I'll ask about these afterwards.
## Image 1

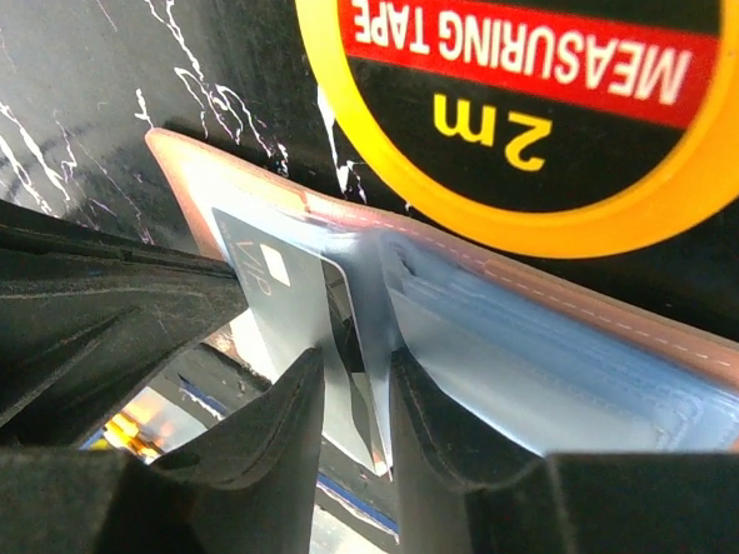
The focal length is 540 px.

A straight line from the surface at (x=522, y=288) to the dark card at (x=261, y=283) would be 0.078 m long.
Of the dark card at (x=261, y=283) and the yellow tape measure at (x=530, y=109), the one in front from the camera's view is the yellow tape measure.
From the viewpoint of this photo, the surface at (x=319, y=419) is 0.142 m away.
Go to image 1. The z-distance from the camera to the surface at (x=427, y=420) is 0.091 m.
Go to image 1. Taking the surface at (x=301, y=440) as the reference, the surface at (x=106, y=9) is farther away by 0.022 m.
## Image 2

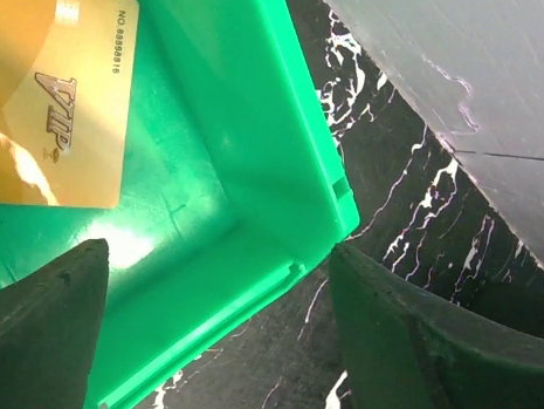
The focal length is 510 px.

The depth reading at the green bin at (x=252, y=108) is 0.183 m.
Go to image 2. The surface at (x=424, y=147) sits 0.315 m from the camera.
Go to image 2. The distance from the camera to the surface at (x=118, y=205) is 0.211 m.
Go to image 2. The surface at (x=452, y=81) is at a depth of 0.258 m.
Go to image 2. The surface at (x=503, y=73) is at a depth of 0.232 m.
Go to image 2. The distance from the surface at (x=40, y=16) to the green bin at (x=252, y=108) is 0.087 m.
